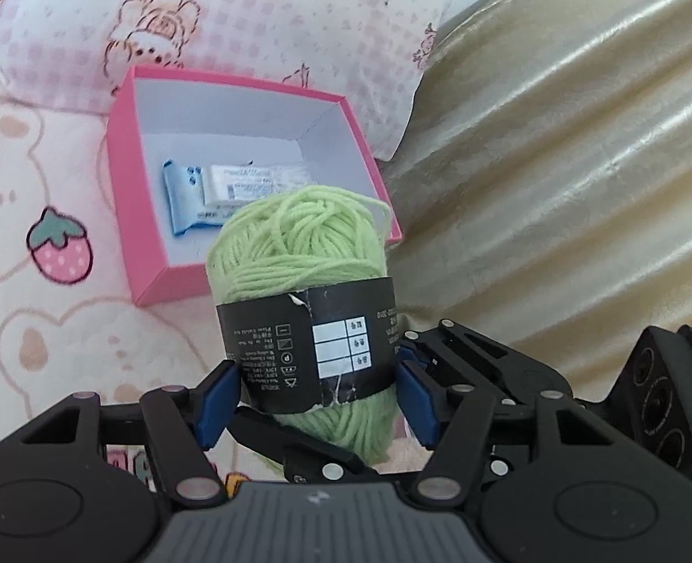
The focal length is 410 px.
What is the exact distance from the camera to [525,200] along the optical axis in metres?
0.688

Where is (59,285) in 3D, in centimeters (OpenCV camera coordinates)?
(-25.0, 0.4, 29.7)

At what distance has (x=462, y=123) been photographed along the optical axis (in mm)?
768

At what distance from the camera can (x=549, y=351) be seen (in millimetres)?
635

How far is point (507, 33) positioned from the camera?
67.2 cm

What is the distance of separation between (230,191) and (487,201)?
0.523 meters

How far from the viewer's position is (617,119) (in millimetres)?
556

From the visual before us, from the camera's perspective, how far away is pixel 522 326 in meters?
0.673

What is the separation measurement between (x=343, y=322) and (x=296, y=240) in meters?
0.031

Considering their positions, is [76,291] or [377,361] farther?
[76,291]

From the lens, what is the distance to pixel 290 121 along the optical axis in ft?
1.653

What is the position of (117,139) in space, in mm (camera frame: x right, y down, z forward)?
(-212, -133, 326)

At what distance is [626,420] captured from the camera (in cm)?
13.7

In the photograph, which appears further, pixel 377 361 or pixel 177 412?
pixel 377 361

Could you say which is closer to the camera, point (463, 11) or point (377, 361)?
point (377, 361)

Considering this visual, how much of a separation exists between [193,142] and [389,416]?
418mm

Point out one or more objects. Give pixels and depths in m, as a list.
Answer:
- golden quilt (587, 182): 0.603 m
- open pink box (153, 264): 0.284 m

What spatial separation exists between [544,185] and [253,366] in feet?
2.252
